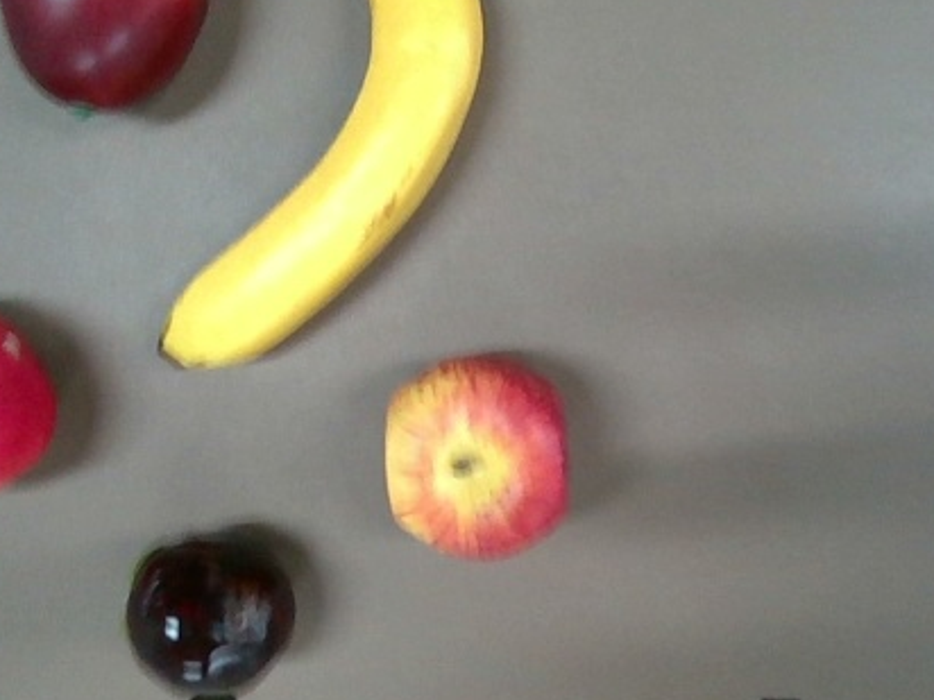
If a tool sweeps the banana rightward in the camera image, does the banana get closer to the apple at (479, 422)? Yes.
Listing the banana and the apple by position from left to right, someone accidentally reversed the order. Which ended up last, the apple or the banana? The banana.
